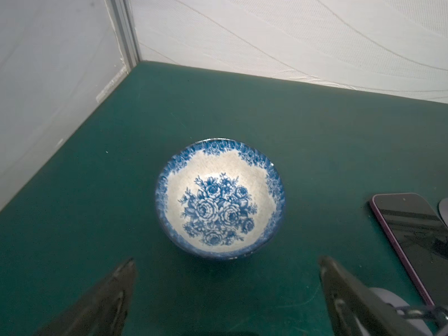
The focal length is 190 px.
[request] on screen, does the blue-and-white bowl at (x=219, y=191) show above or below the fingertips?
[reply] Above.
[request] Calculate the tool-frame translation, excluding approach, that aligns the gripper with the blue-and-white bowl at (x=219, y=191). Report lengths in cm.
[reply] Left by 0.8 cm; down by 4.0 cm.
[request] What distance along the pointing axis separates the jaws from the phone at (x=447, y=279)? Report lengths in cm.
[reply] About 5.5 cm.
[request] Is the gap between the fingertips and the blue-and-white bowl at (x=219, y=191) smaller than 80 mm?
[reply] No.
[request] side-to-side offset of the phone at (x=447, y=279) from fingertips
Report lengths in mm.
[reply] Right by 219 mm.
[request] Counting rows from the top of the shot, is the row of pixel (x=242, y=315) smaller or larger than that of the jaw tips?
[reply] Larger.
